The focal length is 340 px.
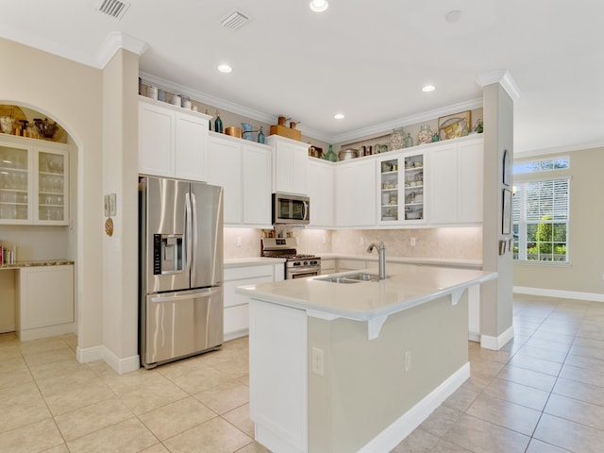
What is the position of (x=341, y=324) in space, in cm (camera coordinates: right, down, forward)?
(20, 51, 177)

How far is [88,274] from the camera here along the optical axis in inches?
133

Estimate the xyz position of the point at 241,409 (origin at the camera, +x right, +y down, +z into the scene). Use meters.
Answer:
(-0.44, 1.33, 2.49)

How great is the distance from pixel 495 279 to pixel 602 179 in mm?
4480

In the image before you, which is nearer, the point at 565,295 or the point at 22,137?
the point at 22,137

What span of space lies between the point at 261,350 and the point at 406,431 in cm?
107

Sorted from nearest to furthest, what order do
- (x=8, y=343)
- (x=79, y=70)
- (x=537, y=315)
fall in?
(x=79, y=70) → (x=8, y=343) → (x=537, y=315)

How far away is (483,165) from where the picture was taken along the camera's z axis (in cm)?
391

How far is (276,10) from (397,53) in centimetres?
128

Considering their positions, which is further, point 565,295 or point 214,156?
point 565,295

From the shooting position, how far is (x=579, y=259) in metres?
6.51

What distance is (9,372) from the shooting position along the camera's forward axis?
10.3ft

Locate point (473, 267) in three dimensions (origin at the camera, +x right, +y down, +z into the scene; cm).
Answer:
(202, 48, 403)

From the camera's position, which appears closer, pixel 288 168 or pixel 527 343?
pixel 527 343

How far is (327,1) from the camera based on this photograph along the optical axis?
2.51 m

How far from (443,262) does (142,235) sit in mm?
3456

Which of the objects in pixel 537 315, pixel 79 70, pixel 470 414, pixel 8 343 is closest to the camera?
pixel 470 414

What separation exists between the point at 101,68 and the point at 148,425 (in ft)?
10.9

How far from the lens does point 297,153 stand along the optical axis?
5078 mm

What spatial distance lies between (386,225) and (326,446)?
382 cm

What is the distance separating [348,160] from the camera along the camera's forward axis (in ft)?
18.5

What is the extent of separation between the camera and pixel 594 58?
336 centimetres

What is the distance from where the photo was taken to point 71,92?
3.29m
